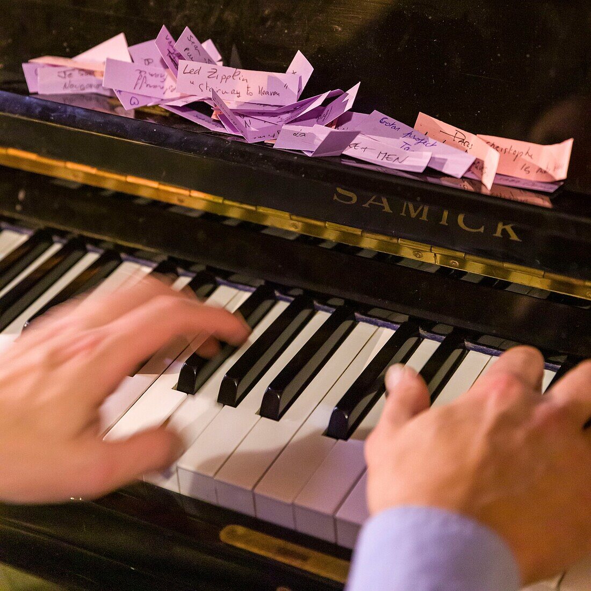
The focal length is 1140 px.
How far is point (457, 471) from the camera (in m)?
0.56
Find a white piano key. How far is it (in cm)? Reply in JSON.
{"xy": [343, 468], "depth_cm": 67.0}
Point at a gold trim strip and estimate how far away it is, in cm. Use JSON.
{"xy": [286, 553], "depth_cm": 66.9}
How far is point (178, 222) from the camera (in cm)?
82.1
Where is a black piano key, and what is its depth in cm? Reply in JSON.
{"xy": [306, 364], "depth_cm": 73.6}
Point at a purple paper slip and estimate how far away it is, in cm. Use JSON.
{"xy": [237, 83], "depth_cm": 75.8}
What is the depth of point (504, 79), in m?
0.71
